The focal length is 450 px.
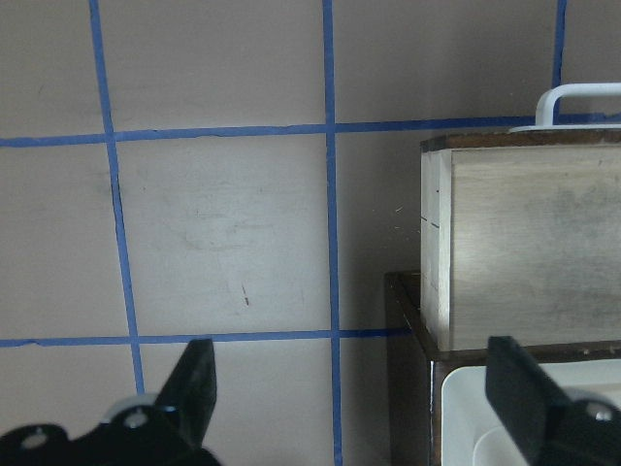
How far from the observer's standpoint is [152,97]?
0.48m

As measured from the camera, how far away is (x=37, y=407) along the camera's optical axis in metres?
0.56

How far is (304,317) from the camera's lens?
531 millimetres

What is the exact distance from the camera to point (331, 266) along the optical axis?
20.40 inches

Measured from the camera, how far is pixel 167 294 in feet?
1.73

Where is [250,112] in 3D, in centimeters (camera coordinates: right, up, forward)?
(-7.2, 12.8, 48.6)

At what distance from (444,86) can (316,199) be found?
7.12 inches

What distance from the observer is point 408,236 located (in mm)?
511

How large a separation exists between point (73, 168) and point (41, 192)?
0.05m

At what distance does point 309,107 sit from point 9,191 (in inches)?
13.65

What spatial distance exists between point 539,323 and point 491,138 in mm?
183

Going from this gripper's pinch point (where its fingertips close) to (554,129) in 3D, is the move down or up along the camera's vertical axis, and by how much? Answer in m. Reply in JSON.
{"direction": "up", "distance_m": 0.109}

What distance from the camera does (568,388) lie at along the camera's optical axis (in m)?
0.31

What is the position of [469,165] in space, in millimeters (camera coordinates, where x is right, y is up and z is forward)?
(124, 54, 374)

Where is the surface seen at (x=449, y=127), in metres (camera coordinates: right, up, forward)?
(0.141, 0.112, 0.488)

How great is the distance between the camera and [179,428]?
0.11 m

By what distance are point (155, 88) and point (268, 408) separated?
390 millimetres

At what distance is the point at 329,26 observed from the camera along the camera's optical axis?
468 mm

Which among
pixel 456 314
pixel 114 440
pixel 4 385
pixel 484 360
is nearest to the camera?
pixel 114 440

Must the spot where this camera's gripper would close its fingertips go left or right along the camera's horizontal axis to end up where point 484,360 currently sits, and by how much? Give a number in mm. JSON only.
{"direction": "right", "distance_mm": 103}

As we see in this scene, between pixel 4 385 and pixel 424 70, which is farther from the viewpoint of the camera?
pixel 4 385

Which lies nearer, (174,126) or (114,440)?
(114,440)

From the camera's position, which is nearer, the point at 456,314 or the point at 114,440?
the point at 114,440

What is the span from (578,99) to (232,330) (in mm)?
460

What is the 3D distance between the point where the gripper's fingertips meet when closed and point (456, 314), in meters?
0.26

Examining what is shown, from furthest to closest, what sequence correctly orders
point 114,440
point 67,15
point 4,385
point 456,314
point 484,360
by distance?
point 4,385
point 67,15
point 456,314
point 484,360
point 114,440

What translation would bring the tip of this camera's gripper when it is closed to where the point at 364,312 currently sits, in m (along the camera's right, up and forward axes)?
(0.042, -0.055, 0.370)
